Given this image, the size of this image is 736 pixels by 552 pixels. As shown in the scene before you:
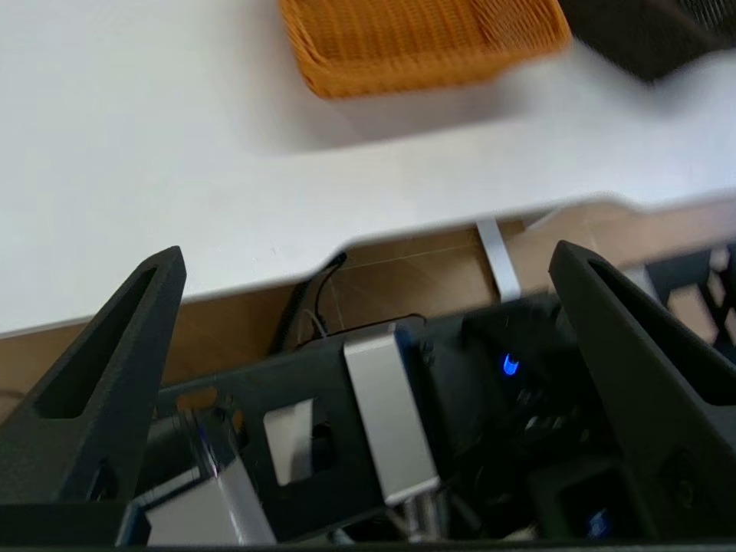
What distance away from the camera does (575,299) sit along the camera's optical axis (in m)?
0.119

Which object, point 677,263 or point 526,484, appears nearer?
point 526,484

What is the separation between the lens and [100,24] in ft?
1.522

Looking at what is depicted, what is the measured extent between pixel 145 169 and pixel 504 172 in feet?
1.215

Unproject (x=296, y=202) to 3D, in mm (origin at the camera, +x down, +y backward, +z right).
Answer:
(-70, -468, -69)

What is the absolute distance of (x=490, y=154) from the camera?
55.7 centimetres

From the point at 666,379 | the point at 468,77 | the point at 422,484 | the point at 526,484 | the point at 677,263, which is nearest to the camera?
the point at 666,379

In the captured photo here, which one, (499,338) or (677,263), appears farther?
(677,263)

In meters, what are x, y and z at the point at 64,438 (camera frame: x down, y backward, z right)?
(0.024, -0.069, -0.044)

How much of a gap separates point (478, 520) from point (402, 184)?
328 millimetres

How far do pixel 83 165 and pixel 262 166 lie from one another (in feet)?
0.513

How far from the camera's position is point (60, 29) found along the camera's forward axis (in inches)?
17.73

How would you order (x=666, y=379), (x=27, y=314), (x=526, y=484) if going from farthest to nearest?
(x=526, y=484), (x=27, y=314), (x=666, y=379)

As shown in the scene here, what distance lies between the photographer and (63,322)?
1.238ft

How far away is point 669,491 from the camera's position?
0.283 ft

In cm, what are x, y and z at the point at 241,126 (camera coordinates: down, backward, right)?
(-14.5, -47.6, -12.4)

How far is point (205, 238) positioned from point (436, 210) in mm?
232

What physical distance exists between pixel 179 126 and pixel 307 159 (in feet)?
0.405

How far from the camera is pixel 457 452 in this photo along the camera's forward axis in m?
0.460

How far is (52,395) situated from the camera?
0.077 m

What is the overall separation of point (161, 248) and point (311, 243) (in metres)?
0.133

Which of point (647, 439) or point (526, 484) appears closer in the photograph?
point (647, 439)

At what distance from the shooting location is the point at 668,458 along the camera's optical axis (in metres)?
0.086
